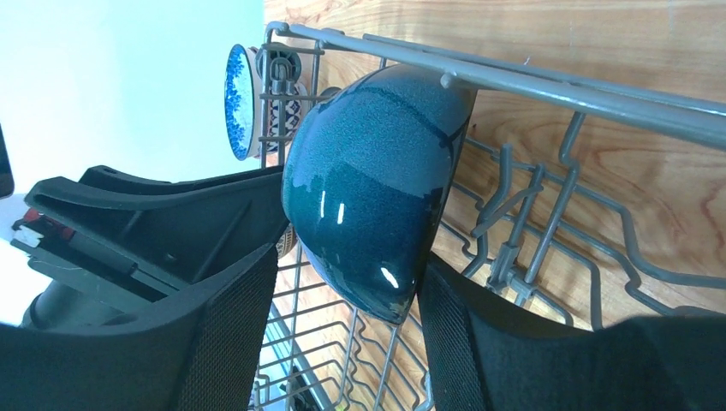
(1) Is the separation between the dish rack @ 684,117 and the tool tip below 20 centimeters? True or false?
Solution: true
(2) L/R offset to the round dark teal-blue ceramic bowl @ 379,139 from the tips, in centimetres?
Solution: right by 1.3 centimeters
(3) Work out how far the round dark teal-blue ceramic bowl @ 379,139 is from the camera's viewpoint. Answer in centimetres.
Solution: 12.3 centimeters
